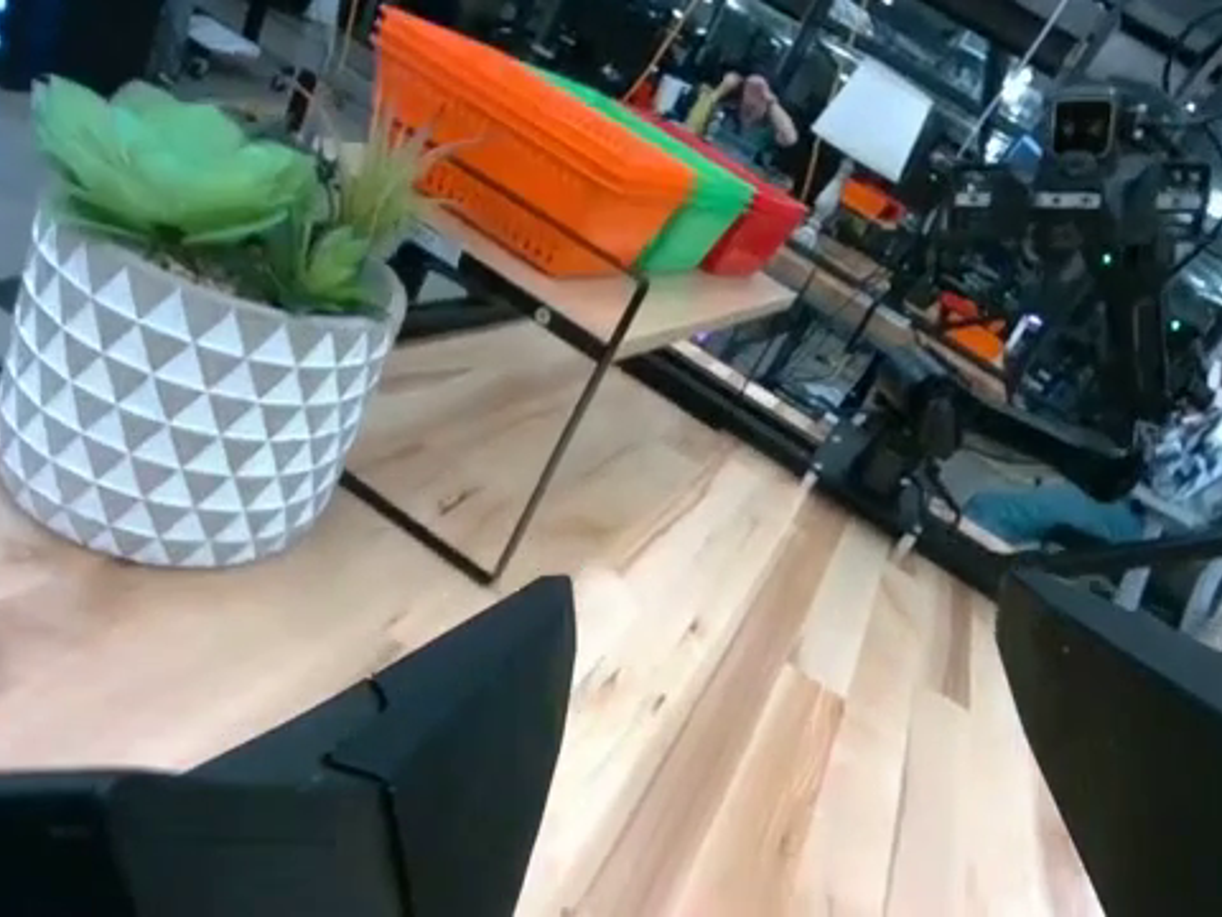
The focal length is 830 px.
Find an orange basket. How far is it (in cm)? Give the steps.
Location: (558, 177)
Opposite edges: (378, 72), (650, 241)
Size in the image = sqrt((650 - 378)^2 + (241 - 72)^2) = 320 px
Actual size ≈ 15.9 cm
Depth = focal length * actual size / size in the image = 830 * 15.9 / 320 = 41.2 cm
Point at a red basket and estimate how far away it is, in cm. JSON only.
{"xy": [749, 243], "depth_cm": 65.1}
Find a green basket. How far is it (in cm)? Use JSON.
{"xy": [721, 194], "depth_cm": 53.1}
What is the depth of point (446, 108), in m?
0.393
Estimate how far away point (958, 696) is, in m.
0.592
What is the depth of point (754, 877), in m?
0.358
